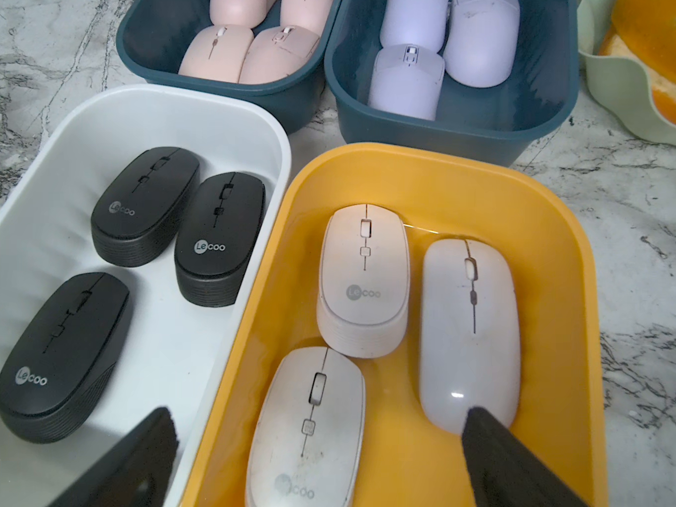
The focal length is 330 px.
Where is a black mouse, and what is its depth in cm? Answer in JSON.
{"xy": [64, 355], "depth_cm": 20.0}
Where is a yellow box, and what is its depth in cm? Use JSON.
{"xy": [447, 194], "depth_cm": 21.4}
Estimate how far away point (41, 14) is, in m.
0.40
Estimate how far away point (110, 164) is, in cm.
26.0
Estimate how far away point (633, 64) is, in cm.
21.2
